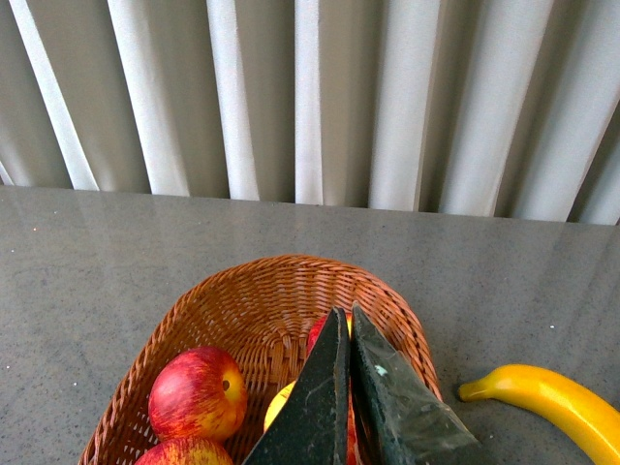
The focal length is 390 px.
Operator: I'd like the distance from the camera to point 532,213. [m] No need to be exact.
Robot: 0.66
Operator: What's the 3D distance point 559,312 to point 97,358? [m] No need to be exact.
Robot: 0.52
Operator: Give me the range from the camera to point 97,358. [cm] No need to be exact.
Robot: 39
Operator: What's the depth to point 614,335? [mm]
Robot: 425
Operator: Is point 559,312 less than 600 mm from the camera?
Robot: Yes
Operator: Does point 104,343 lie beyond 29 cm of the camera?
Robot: Yes
